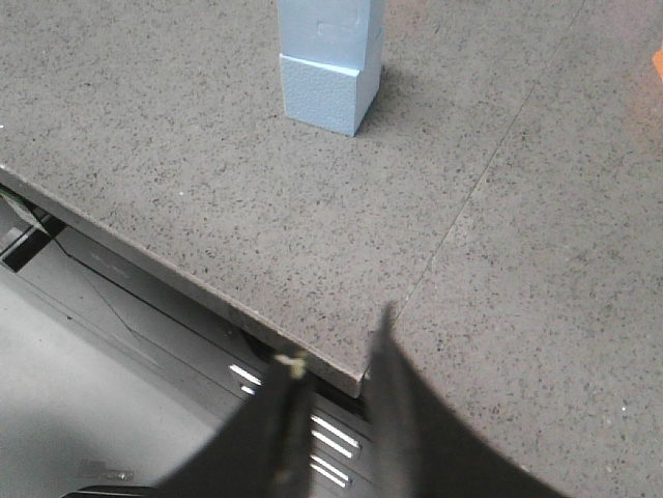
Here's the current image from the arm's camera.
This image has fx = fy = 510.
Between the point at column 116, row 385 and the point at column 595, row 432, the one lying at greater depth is the point at column 116, row 385.
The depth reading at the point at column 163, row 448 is 109 cm.
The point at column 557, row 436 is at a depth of 28 cm.
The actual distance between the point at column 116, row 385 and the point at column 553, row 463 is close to 110 cm.
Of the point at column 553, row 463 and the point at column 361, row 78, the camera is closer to the point at column 553, row 463.
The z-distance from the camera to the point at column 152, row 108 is 41 cm.
